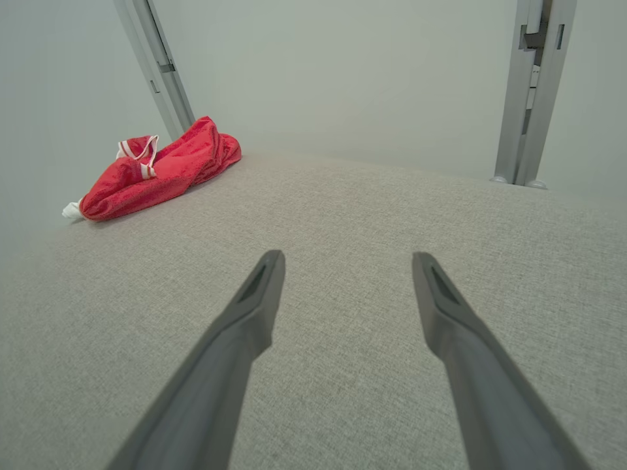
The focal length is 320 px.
Query: Determine whether the point at (135, 147) is positioned farther from the camera than the point at (67, 153). Return a boolean.
Result: False
Query: Give me the depth of the point at (275, 15).
Result: Approximately 74 cm
Query: Which is the more faraway one, the point at (577, 202) or the point at (594, 100)?
Result: The point at (594, 100)
Query: Which is nearer to the camera, would you say: the point at (328, 219) or the point at (376, 375)?
Result: The point at (376, 375)
Query: Q: distance between the point at (275, 15) and the point at (67, 153)?
Result: Approximately 62 cm
